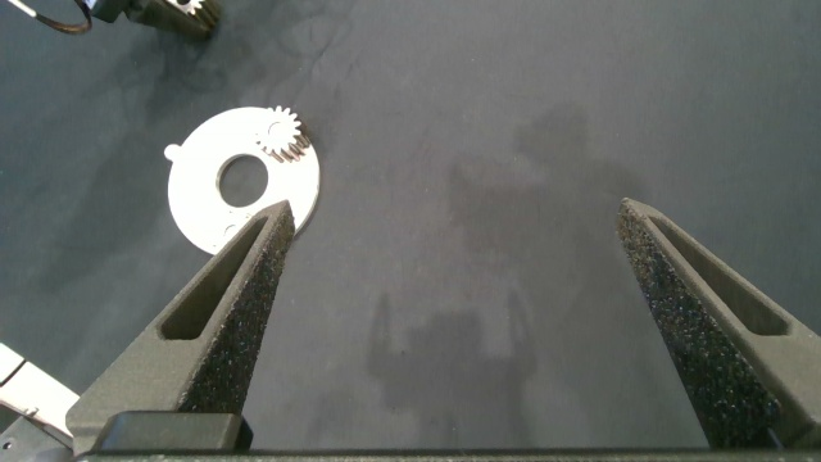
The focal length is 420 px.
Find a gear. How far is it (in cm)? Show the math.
Pixel: (284, 143)
Endpoints: (265, 123), (306, 148)
Size in the image = sqrt((306 - 265)**2 + (148 - 123)**2) = 48 px
True size ~ 4.2 cm
Depth = focal length * true size / size in the image = 420 * 4.2 / 48 = 36.8 cm
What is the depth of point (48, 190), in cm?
39.1
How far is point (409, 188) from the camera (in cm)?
36.3
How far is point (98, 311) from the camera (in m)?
0.37
